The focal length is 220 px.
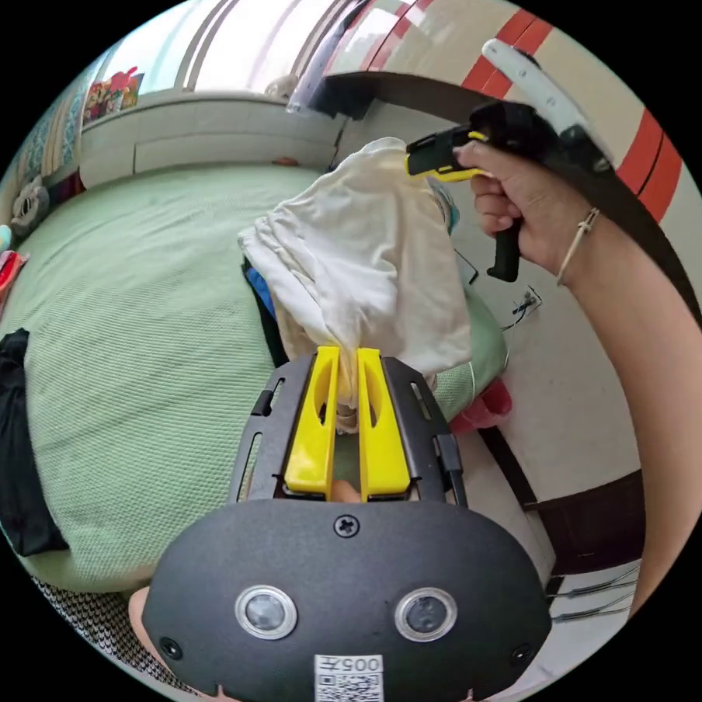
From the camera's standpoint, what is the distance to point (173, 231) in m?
0.471

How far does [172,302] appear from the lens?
353 millimetres

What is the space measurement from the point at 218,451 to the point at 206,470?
0.109 feet

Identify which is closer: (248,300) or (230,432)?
(230,432)

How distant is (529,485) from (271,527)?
1517mm

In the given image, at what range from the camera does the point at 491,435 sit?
1037 mm

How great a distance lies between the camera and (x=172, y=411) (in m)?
0.259

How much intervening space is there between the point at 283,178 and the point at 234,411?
1.303 m

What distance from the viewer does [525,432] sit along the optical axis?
0.860 m

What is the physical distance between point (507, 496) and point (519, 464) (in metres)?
0.232

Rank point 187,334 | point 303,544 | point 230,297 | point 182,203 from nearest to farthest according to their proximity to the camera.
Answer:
point 303,544
point 187,334
point 230,297
point 182,203

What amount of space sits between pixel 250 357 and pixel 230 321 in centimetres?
9.2

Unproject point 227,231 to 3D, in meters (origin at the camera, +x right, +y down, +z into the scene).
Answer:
(-0.368, -0.358, 0.536)

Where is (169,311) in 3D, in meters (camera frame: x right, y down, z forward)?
(-0.360, -0.081, 0.341)

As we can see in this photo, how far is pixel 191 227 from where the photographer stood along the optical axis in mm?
501

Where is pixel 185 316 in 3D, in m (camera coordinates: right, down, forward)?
(-0.319, -0.070, 0.349)

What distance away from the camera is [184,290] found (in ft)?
1.235

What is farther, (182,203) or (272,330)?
(182,203)

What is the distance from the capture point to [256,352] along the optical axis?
365 millimetres

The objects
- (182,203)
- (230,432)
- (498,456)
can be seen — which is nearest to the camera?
(230,432)

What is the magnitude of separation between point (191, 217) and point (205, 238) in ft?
0.604

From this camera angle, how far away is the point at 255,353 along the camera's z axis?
36.4 cm

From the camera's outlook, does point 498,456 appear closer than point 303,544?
No
